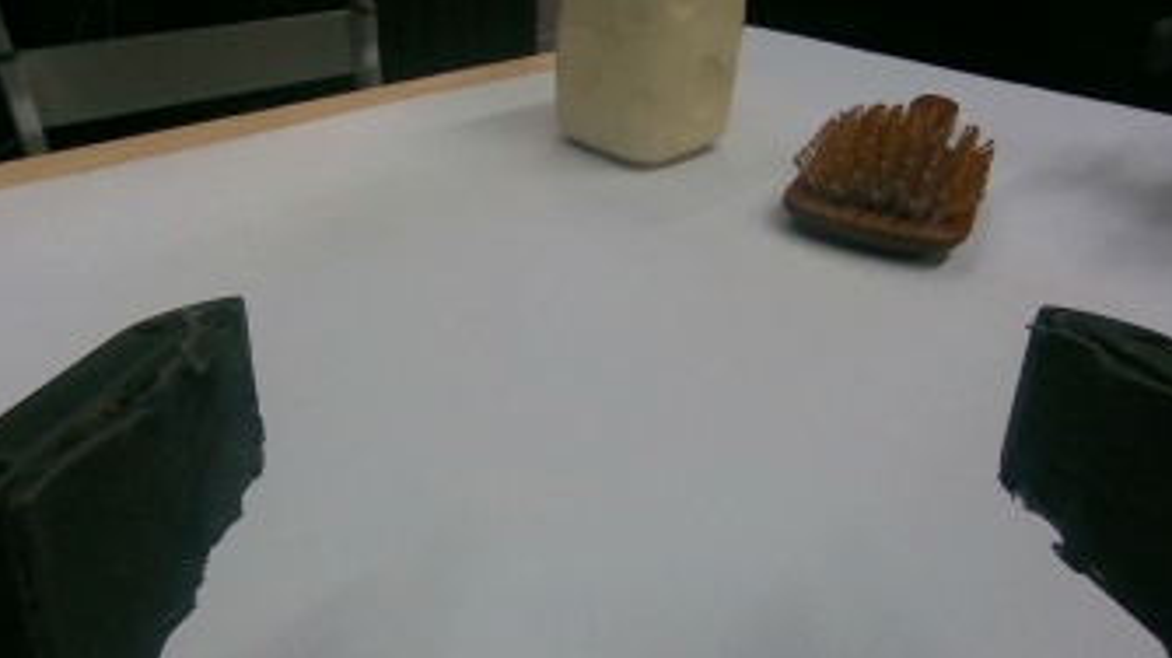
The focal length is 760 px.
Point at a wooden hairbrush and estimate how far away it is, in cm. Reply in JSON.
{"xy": [890, 176], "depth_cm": 34.3}
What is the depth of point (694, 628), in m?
0.17
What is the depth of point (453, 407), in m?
0.23
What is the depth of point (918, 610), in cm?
17.9
